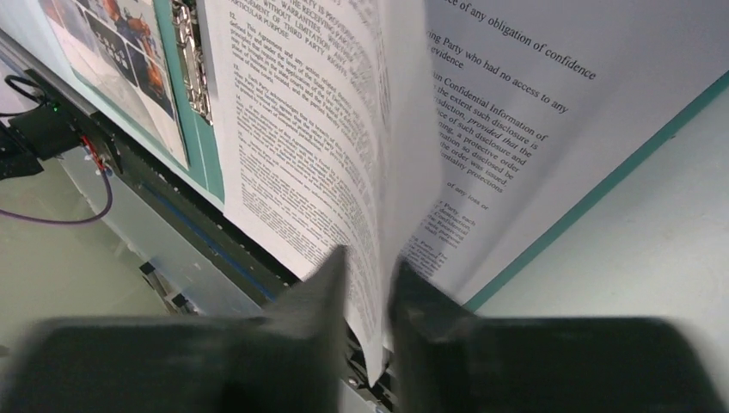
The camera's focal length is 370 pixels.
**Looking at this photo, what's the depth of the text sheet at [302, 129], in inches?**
I'd estimate 8.3 in.

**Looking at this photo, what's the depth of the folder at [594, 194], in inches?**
I'd estimate 5.3 in.

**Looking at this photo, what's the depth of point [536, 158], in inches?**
I'd estimate 5.5 in.

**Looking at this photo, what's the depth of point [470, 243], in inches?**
I'd estimate 7.3 in.

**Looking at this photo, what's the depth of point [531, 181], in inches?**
I'd estimate 5.8 in.

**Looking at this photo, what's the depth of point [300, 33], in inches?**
I'd estimate 6.7 in.

